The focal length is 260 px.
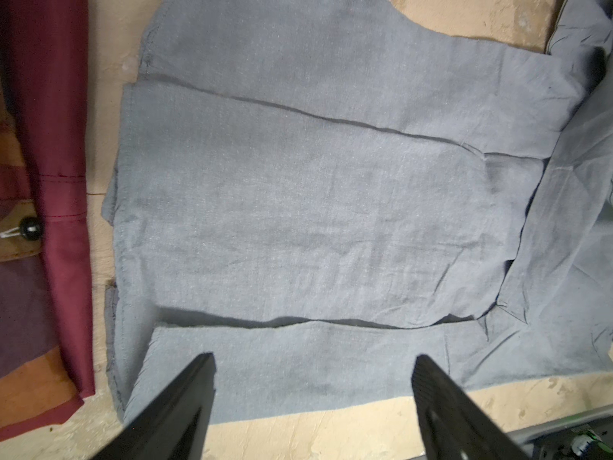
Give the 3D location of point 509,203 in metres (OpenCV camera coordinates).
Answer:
(0.218, -0.027, 0.269)

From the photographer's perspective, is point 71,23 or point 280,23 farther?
point 280,23

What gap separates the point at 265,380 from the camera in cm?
21.0

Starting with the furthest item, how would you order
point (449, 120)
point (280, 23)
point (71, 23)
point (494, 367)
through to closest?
point (494, 367), point (449, 120), point (280, 23), point (71, 23)

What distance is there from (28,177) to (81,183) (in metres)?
0.024

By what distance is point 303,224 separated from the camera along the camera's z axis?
213 millimetres

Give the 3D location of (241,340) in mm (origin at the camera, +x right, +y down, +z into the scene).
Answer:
(-48, 78, 197)

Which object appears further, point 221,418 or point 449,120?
point 449,120

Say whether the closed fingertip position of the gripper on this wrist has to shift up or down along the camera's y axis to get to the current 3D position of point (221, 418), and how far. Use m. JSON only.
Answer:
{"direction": "down", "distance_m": 0.090}

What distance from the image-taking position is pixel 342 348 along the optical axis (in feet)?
0.773

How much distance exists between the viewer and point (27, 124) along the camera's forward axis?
5.58 inches

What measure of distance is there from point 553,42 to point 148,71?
0.384 metres

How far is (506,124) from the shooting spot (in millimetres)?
255

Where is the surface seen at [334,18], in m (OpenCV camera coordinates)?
(0.022, -0.156, 0.198)

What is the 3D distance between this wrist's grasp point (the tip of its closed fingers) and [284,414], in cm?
17.1

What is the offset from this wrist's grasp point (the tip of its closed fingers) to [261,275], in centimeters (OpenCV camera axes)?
(-3.6, -1.6, 10.5)

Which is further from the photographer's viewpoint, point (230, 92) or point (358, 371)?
point (358, 371)

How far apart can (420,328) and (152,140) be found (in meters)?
0.271

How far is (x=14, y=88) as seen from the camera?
13.7 centimetres

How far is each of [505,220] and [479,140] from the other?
0.094 m

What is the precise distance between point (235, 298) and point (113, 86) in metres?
0.156

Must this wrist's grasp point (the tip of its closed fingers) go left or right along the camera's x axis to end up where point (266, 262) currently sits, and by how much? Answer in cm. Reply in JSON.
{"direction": "left", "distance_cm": 3.3}

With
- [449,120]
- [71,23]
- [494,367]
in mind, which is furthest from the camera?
[494,367]

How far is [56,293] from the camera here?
0.164m

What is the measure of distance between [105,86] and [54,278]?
118mm

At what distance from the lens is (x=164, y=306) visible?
0.177 meters

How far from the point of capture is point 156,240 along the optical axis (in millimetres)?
173
